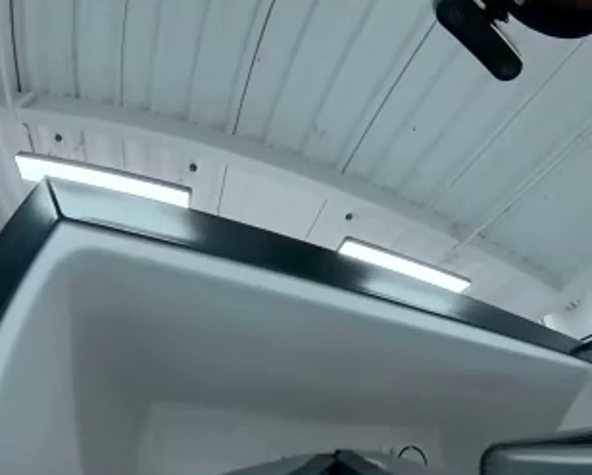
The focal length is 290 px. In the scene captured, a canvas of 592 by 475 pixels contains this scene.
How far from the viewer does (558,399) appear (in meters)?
0.171

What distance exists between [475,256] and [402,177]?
1010 mm

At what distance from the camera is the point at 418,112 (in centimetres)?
162.2

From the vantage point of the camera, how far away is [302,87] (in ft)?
5.295

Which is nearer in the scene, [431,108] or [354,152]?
[431,108]

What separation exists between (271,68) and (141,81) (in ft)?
2.491

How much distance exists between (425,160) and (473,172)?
36.8cm

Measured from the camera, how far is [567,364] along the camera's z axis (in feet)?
0.527

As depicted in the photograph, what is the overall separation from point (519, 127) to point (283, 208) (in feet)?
5.601

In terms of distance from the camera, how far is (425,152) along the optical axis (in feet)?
5.904

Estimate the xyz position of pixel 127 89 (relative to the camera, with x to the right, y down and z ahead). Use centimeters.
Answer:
(-99.6, -91.9, 163.8)

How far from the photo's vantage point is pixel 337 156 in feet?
6.250

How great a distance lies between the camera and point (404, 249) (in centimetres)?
245.5

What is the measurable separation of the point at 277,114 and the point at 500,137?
1.383 m

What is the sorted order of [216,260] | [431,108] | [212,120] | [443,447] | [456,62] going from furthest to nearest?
[212,120], [431,108], [456,62], [443,447], [216,260]

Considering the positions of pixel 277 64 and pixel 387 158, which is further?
pixel 387 158

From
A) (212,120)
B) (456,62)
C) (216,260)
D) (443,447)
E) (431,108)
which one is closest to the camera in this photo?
(216,260)

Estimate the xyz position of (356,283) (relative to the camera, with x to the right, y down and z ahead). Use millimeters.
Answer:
(27, 20, 127)

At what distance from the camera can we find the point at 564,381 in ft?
0.542

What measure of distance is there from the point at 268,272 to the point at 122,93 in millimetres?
2069

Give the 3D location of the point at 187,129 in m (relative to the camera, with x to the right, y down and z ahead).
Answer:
(-0.643, -0.655, 1.737)

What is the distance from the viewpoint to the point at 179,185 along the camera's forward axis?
1.735m

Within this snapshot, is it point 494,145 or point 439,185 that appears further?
point 439,185
